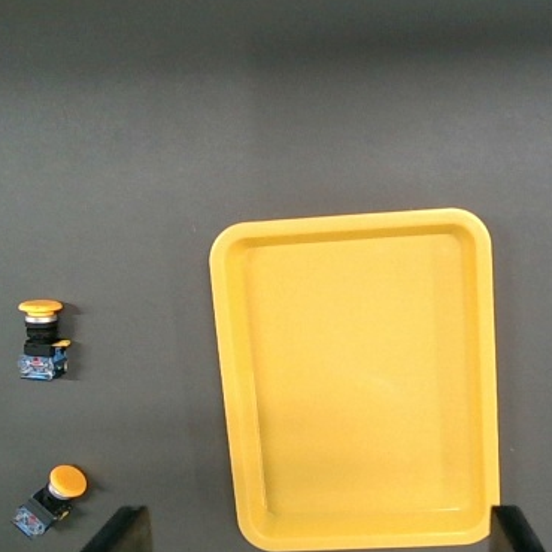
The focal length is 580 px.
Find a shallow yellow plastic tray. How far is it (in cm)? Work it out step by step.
Location: (224, 349)
Opposite edges: (348, 216), (369, 548)
Size in pixels = sqrt((369 - 348)^2 + (548 - 216)^2) = 333 px
Actual size ≈ 33.5 cm
Distance = focal length * actual size / size in pixels = 580 * 33.5 / 333 = 58.3 cm
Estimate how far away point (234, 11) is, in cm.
54.4
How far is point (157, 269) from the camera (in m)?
0.586
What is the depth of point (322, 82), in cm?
54.8
